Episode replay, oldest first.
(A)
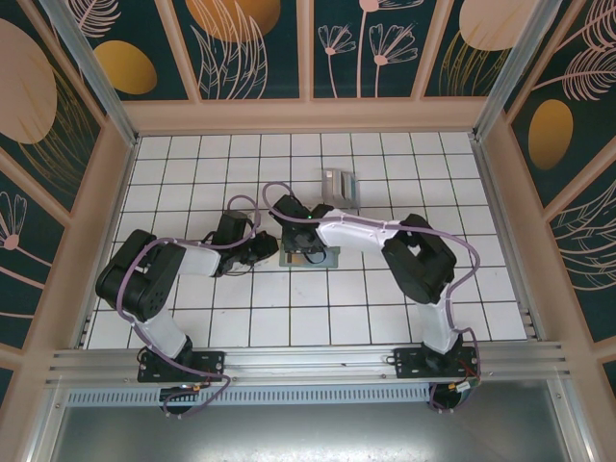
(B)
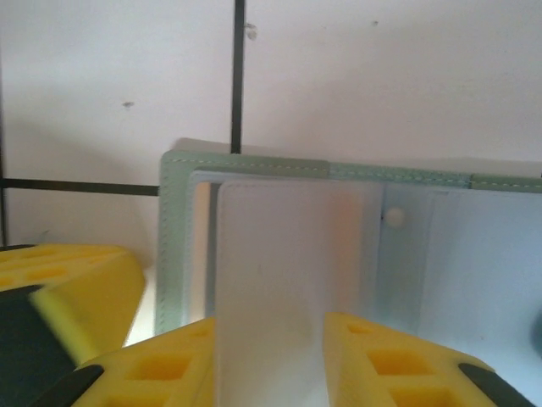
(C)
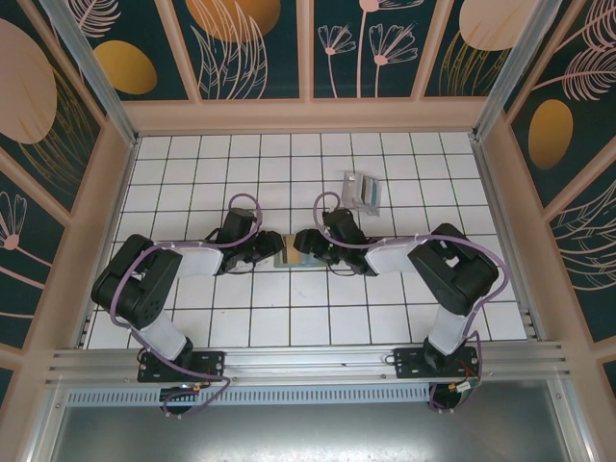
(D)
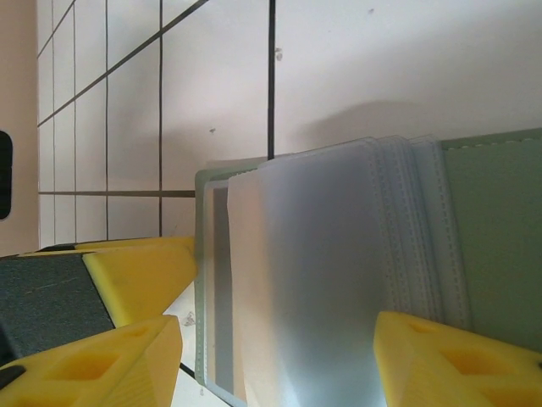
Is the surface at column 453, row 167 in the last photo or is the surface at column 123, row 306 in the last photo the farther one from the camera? The surface at column 123, row 306 in the last photo, by depth.
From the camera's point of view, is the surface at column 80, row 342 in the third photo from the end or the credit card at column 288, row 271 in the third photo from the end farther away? That would be the credit card at column 288, row 271 in the third photo from the end.
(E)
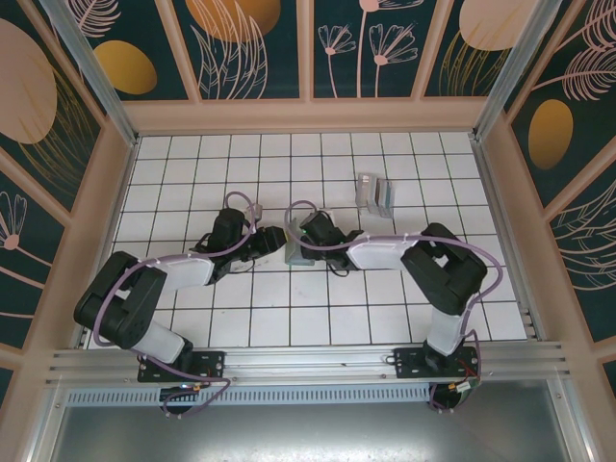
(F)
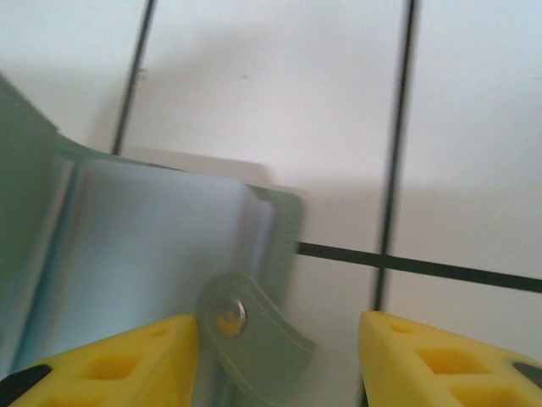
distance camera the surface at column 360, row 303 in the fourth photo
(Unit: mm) 91 mm.
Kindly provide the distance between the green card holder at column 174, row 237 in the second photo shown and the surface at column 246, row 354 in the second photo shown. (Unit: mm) Somewhere around 48 mm.
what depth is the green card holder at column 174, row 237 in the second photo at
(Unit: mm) Its depth is about 123 mm.
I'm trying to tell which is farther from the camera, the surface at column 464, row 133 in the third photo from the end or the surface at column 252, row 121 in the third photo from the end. Looks like the surface at column 252, row 121 in the third photo from the end.
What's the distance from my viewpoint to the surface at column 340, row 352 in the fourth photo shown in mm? It's 93 mm away.
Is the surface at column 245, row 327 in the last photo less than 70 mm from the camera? no
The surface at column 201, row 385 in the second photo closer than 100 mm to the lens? yes
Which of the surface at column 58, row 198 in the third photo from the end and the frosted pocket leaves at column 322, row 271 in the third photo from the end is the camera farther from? The surface at column 58, row 198 in the third photo from the end sits farther back.
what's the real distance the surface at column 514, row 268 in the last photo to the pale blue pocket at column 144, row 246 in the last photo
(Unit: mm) The distance is about 111 mm.
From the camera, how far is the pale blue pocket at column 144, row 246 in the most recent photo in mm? Roughly 103 mm.
